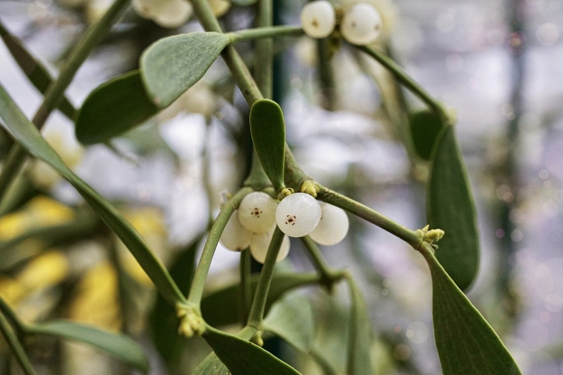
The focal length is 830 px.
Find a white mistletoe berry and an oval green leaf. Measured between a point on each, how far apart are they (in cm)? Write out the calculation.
White mistletoe berry: pixel (298, 214), depth ≈ 14.7 cm
Oval green leaf: pixel (452, 210), depth ≈ 18.4 cm
Gap across the image ≈ 3.5 cm
Depth gap = 18.4 - 14.7 = 3.7 cm
Straight-line distance = √(gap across the image² + depth gap²) = √(3.5² + 3.7²) = 5.1 cm
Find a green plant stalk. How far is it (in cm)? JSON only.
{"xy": [213, 245], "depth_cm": 14.7}
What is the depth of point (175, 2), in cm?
20.8
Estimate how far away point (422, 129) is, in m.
0.227
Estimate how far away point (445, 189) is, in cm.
18.6
